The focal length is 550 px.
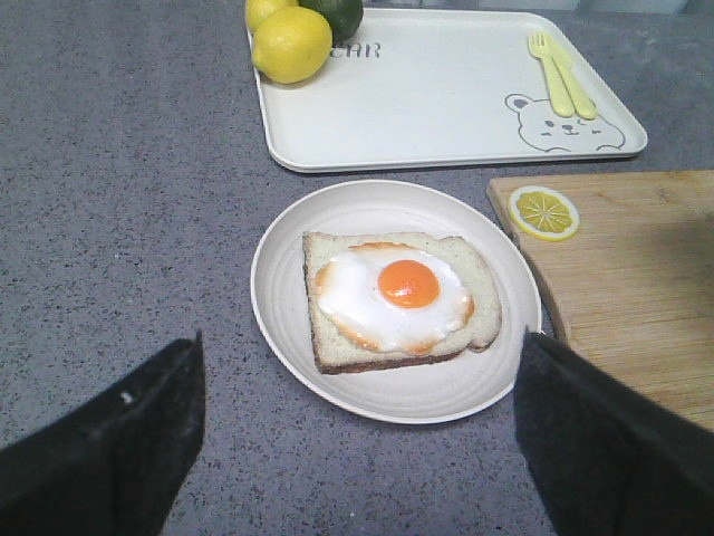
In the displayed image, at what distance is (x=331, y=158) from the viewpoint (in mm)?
481

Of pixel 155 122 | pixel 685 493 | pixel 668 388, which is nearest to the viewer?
pixel 685 493

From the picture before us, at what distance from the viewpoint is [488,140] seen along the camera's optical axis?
530 mm

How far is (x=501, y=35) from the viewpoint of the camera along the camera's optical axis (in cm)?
66.4

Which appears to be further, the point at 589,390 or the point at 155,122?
the point at 155,122

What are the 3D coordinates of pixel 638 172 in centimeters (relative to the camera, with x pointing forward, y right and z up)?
(50.9, 25.9, 6.5)

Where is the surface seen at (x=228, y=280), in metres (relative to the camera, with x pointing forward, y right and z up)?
(0.386, -0.092, -0.027)

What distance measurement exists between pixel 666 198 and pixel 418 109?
239 mm

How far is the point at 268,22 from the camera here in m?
0.51

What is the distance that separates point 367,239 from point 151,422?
323mm

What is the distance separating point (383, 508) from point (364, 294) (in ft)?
0.42

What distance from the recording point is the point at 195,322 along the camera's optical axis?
0.36 m

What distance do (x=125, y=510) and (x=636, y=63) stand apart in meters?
0.75

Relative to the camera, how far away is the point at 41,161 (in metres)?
0.43

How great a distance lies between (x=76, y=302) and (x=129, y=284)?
0.03 metres

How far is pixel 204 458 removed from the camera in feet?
1.00

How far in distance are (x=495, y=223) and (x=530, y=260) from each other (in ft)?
0.17

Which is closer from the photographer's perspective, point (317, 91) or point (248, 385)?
point (248, 385)

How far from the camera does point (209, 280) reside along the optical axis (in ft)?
1.26

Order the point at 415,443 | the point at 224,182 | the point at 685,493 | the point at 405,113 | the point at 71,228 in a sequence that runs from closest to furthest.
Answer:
the point at 685,493 < the point at 415,443 < the point at 71,228 < the point at 224,182 < the point at 405,113

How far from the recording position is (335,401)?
0.32 metres

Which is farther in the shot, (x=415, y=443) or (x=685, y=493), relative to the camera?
(x=415, y=443)

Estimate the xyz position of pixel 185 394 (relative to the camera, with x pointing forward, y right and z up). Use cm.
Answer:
(9.2, -2.9, -2.5)
